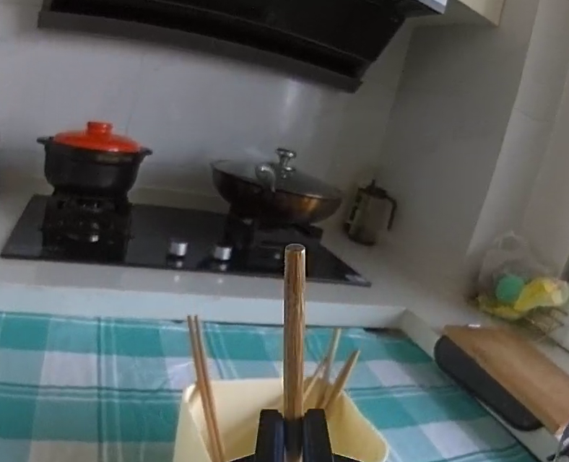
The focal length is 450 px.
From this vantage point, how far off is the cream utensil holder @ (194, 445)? 31 centimeters
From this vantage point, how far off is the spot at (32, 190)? 106 centimeters
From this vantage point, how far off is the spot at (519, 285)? 93 centimeters
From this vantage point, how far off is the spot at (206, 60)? 115 centimeters
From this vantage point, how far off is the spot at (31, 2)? 91 centimeters
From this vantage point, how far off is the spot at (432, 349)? 81 centimeters
